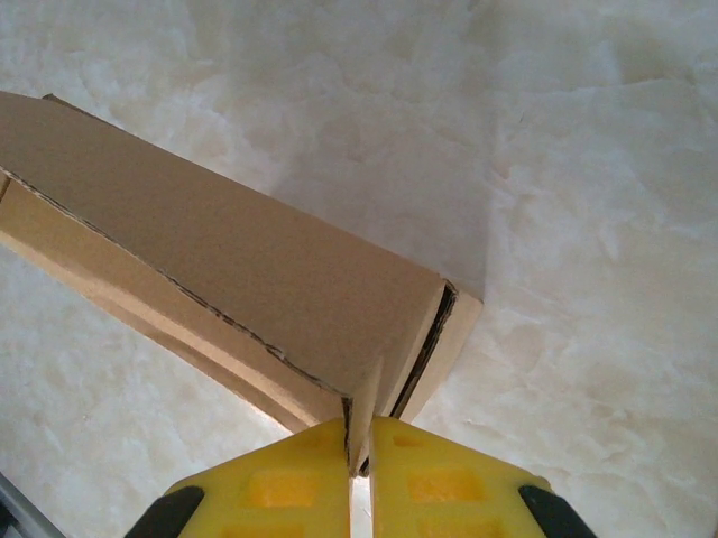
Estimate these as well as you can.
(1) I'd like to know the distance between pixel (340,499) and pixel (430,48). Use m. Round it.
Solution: 0.26 m.
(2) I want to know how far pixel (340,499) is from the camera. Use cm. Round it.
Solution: 6 cm.
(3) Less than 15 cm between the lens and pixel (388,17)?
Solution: No.
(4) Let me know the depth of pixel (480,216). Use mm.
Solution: 247 mm.
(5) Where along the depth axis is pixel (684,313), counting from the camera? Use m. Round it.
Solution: 0.21 m.
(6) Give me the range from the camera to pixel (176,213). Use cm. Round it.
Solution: 12 cm.
